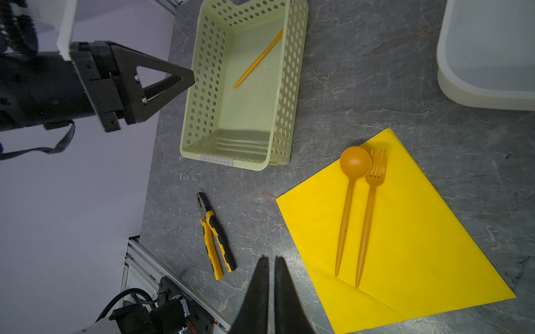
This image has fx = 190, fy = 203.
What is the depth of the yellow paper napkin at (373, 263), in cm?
24.5
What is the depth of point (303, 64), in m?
0.332
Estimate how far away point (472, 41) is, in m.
0.215
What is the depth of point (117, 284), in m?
0.607
